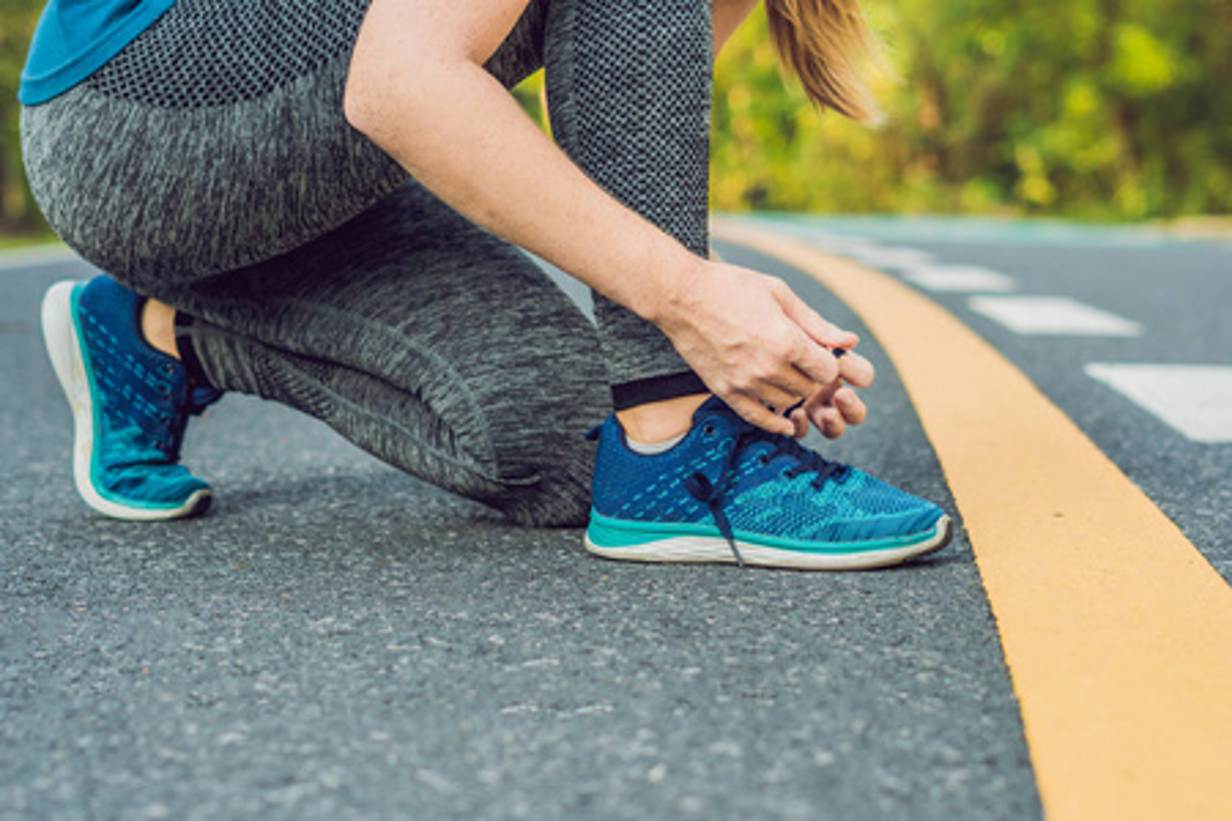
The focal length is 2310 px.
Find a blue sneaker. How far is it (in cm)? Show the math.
Location: (751, 502)
Endpoints: (595, 483), (951, 529)
Apparent size = sqrt((951 - 595)^2 + (529 - 483)^2) = 359 px
Real size ≈ 26.0 cm
Depth = focal length * real size / apparent size = 2310 * 26.0 / 359 = 167.3 cm
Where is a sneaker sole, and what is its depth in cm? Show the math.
Location: (778, 554)
Endpoints: (589, 551), (948, 543)
Apparent size = sqrt((948 - 589)^2 + (551 - 543)^2) = 359 px
Real size ≈ 26.0 cm
Depth = focal length * real size / apparent size = 2310 * 26.0 / 359 = 167.3 cm
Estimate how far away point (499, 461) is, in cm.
177.6
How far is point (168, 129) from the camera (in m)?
1.708
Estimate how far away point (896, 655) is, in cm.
144.1
